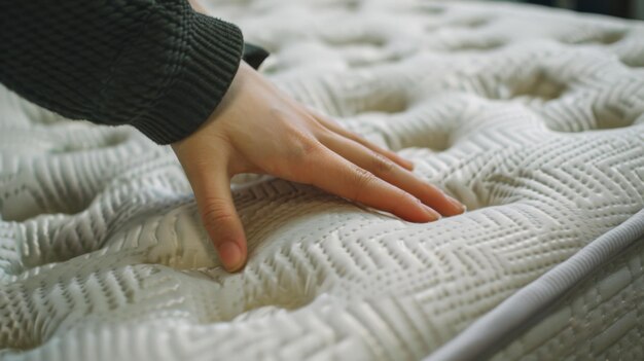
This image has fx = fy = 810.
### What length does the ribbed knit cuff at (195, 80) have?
about 8.5 centimeters

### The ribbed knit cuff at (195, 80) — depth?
about 48.7 centimeters

